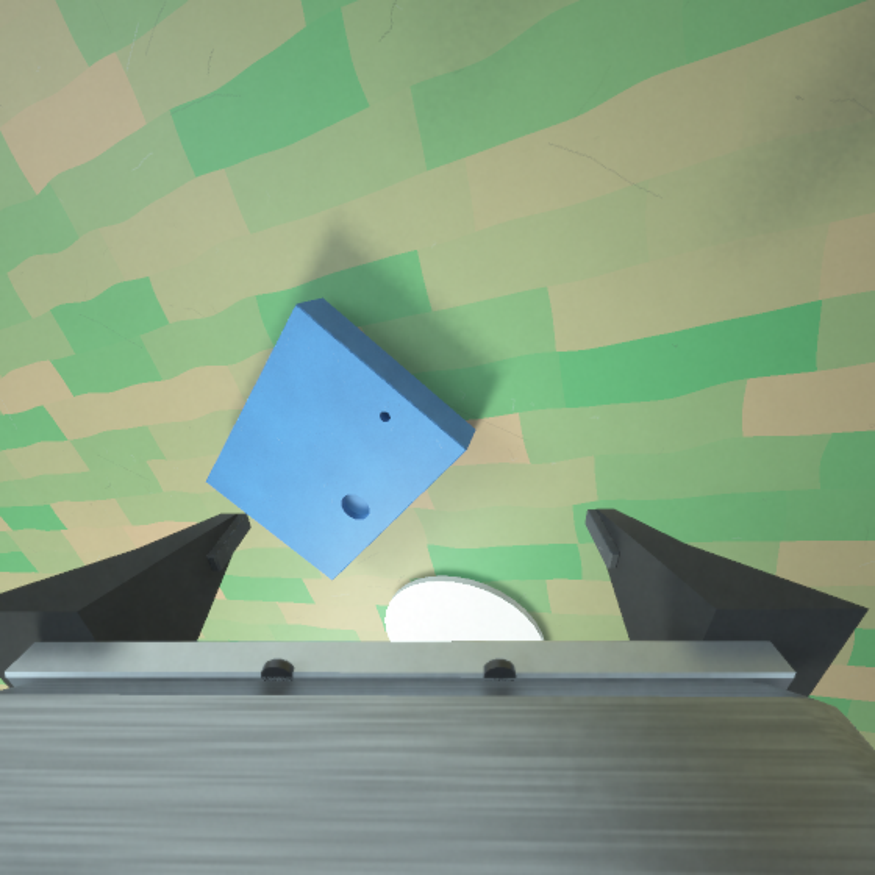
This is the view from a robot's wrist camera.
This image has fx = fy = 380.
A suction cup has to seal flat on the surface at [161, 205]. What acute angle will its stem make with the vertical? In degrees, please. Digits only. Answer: 0
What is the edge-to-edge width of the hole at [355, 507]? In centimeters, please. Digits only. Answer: 1.4
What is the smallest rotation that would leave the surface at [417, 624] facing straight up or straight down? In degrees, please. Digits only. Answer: 0
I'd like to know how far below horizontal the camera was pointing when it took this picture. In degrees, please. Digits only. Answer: 60
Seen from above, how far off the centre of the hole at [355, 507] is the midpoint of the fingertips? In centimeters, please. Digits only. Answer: 6.1
